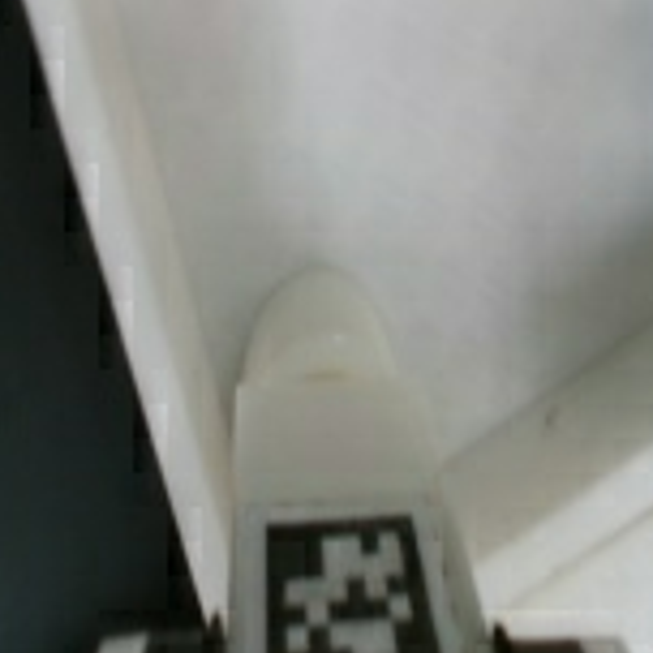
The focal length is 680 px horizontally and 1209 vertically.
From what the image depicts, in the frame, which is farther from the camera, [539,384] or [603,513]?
[539,384]

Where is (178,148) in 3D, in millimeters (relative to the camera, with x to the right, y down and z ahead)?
(-30, -20, 135)

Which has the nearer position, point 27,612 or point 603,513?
point 603,513

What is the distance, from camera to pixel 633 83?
0.140 meters

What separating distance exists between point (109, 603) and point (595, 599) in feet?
0.334

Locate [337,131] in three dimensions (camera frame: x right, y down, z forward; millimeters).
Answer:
(2, -22, 137)

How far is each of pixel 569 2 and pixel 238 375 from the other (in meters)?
0.079

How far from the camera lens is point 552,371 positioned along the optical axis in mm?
148

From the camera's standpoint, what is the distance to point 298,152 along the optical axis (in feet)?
0.448

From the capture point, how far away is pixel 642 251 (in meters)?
0.145

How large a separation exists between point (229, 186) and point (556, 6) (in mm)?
68

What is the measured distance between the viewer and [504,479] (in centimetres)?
13.7

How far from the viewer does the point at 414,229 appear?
14.1 cm

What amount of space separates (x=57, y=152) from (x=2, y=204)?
13 mm

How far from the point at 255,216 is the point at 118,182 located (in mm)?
35

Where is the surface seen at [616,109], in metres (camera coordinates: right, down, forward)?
(0.059, -0.025, 0.140)

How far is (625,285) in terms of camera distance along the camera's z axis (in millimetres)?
146

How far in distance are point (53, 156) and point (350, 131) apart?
59 millimetres

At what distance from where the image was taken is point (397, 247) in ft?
0.464

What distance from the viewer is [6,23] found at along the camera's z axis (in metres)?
0.130

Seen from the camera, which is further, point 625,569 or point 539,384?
point 539,384
